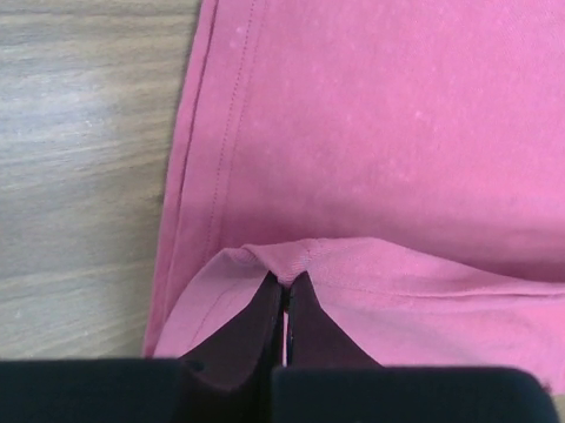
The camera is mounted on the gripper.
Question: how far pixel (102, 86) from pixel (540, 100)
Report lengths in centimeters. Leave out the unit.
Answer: 22.5

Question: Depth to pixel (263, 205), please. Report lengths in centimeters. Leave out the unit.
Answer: 22.1

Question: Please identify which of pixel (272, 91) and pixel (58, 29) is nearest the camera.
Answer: pixel (58, 29)

